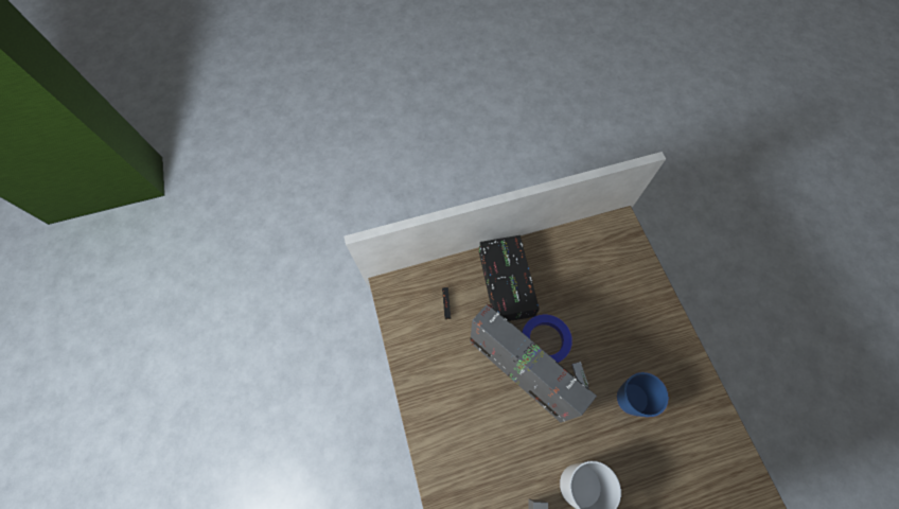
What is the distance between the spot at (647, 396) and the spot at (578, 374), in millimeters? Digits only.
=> 154
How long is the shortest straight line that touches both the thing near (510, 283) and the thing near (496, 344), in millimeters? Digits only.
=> 26
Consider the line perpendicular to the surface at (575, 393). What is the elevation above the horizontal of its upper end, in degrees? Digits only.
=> 90
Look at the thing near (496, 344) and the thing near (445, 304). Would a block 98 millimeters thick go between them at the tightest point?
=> No
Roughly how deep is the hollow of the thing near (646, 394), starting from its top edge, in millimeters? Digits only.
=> 78
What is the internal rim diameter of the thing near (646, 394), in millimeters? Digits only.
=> 80
